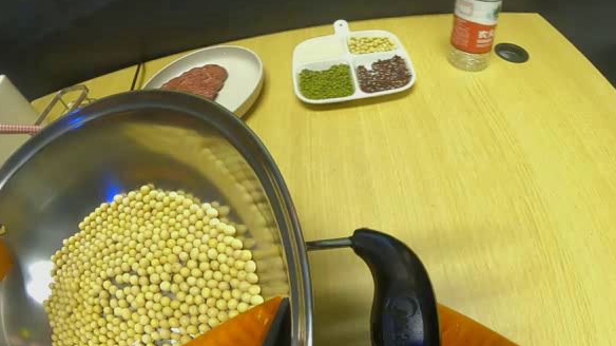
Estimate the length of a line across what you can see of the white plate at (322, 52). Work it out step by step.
Physical span ≈ 15.9 cm
Edges: (292, 69), (407, 50)
Span in the image = √((407 - 292)² + (69 - 50)²) = 117 px
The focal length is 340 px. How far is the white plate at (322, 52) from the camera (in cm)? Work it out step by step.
Depth = focal length · physical span / span in the image = 340 · 15.9 / 117 = 46.2 cm
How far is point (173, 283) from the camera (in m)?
0.166
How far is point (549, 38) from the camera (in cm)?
46.6
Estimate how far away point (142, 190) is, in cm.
20.8
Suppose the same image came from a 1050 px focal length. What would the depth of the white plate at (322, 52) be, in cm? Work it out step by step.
Depth = focal length · physical span / span in the image = 1050 · 15.9 / 117 = 142.7 cm
